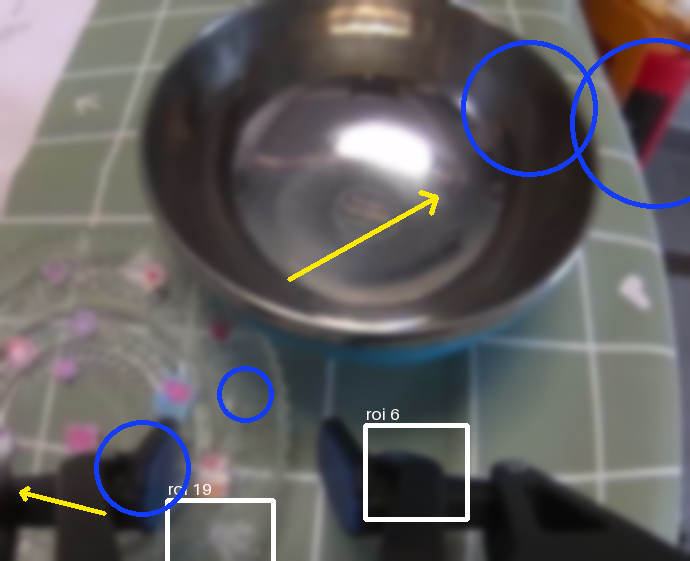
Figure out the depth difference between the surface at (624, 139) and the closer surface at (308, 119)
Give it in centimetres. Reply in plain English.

The surface at (624, 139) sits deeper in the scene than the surface at (308, 119), by 6.3 cm.

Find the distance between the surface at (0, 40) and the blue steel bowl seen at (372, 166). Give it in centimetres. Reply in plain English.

The surface at (0, 40) and the blue steel bowl seen at (372, 166) are 26.8 cm apart.

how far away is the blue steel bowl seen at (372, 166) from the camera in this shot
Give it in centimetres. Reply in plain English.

Along the camera's viewing axis, the blue steel bowl seen at (372, 166) is 17.4 cm out.

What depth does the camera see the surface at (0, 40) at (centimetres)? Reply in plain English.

From the lens, the surface at (0, 40) is about 26.4 cm away.

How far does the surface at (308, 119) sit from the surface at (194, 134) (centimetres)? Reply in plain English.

Going straight from the surface at (194, 134) to the surface at (308, 119) covers 4.0 cm.

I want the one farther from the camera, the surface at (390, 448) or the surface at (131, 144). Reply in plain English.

Comparing how far the surface at (390, 448) and the surface at (131, 144) are from the camera, the farther is the surface at (131, 144).

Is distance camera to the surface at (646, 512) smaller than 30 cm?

yes

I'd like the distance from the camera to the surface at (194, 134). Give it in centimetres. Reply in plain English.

In this image, the depth of the surface at (194, 134) is roughly 15.5 cm.

